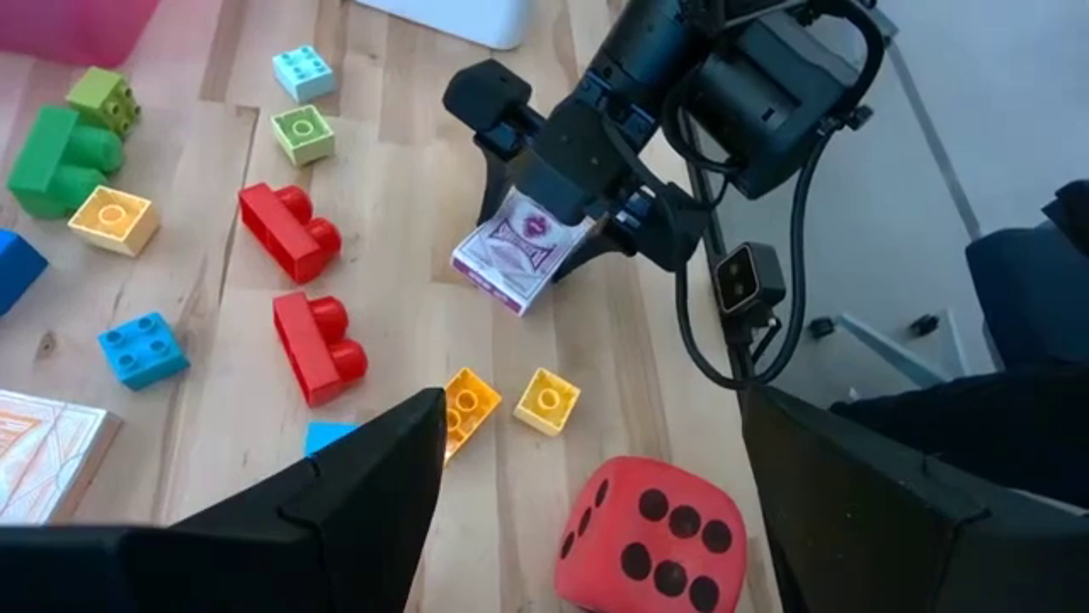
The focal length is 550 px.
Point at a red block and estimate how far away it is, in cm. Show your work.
Pixel: (327, 356)
Endpoints: (297, 292), (341, 389)
Apparent span = √((341 - 297)² + (389 - 292)²) = 107 px
Actual span ≈ 6.5 cm
Distance from the camera = focal length × actual span / apparent span = 550 × 6.5 / 107 = 33.4 cm
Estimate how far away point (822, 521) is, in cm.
8.1
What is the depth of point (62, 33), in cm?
38.6
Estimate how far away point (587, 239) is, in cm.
37.9
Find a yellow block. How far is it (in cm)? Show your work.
Pixel: (114, 220)
Endpoints: (105, 248), (123, 193)
Apparent span = √((123 - 105)² + (248 - 193)²) = 58 px
Actual span ≈ 3.7 cm
Distance from the camera = focal length × actual span / apparent span = 550 × 3.7 / 58 = 35.1 cm
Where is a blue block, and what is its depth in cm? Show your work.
Pixel: (145, 356)
Endpoints: (128, 322), (157, 380)
Apparent span = √((157 - 128)² + (380 - 322)²) = 65 px
Actual span ≈ 3.7 cm
Distance from the camera = focal length × actual span / apparent span = 550 × 3.7 / 65 = 31.3 cm
